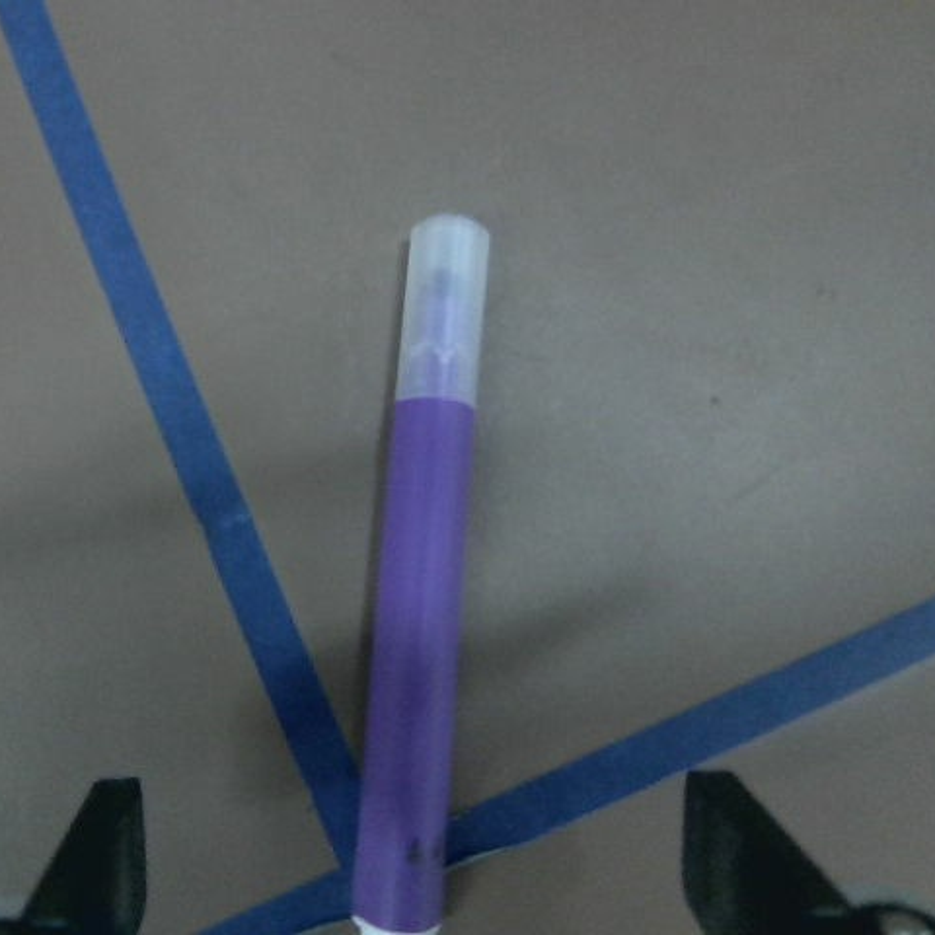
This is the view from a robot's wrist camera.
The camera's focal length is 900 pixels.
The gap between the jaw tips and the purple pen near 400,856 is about 1.0 cm.
